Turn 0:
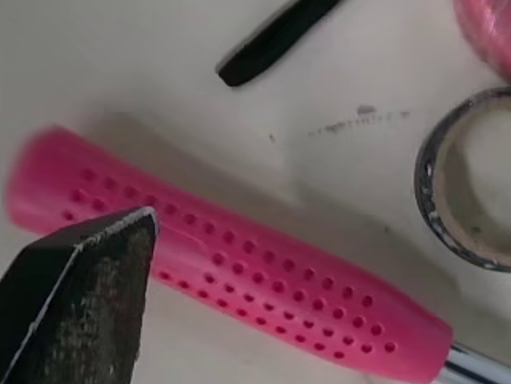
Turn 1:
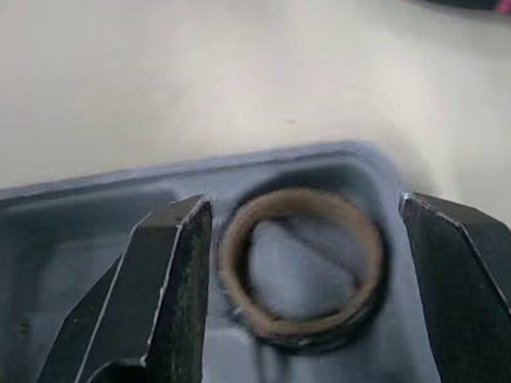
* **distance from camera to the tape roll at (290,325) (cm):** 12.3
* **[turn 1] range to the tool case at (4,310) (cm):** 13.3
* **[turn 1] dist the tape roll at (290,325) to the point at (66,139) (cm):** 9.6
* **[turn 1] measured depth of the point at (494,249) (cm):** 6.9
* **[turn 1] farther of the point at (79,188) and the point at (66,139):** point at (66,139)
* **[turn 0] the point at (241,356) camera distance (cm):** 14.9
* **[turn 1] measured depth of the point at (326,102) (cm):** 16.8
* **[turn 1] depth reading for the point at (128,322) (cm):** 6.3
